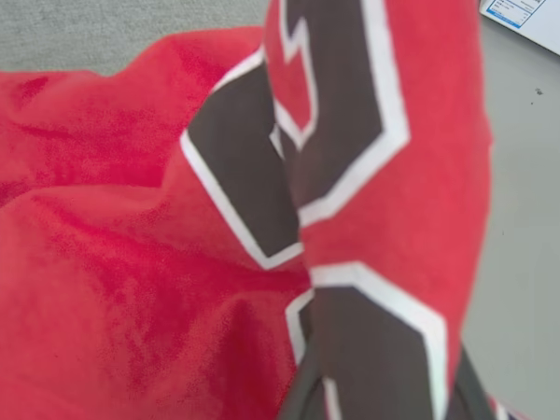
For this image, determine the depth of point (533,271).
56.2 cm
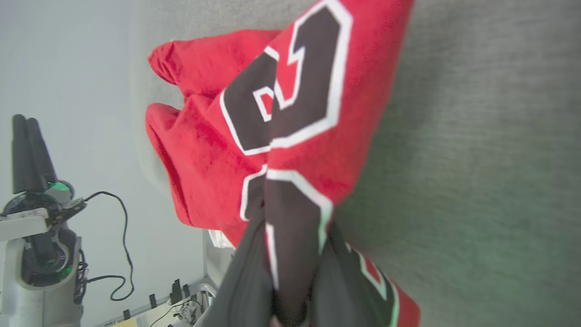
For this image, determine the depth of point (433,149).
8.7 cm
